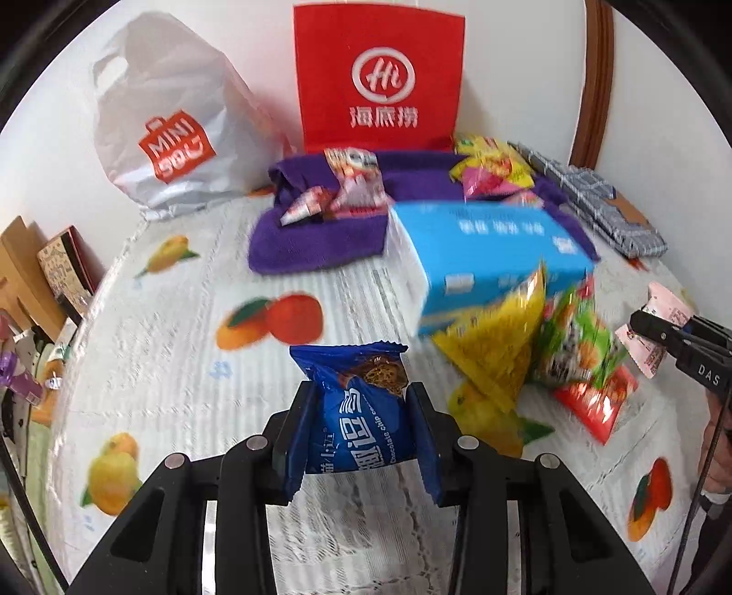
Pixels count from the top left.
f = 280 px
Tell me which of point (487, 419) and the blue chocolate-chip cookie packet @ (357, 412) sits nearer to the lens. the blue chocolate-chip cookie packet @ (357, 412)
Camera-to-fruit-print tablecloth @ (182, 366) range in centimetres? 17.2cm
Need to know if point (528, 149) is further from the camera than point (449, 198). True or false? true
Straight-line distance, the fruit-print tablecloth @ (182, 366) to point (575, 448) in centimetres? 27.5cm
